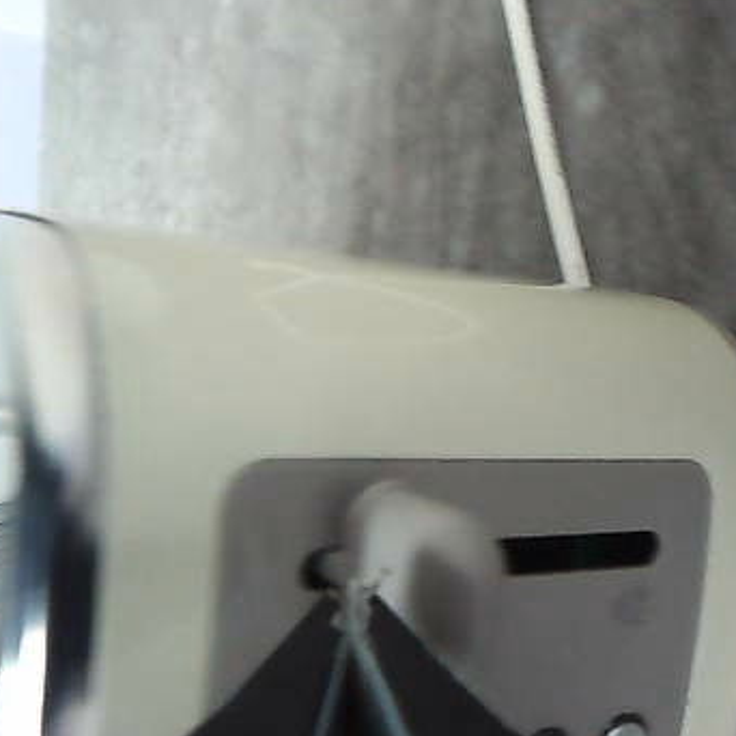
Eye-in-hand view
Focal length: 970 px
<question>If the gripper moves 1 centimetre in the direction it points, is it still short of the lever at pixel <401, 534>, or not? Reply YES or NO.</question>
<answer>YES.</answer>
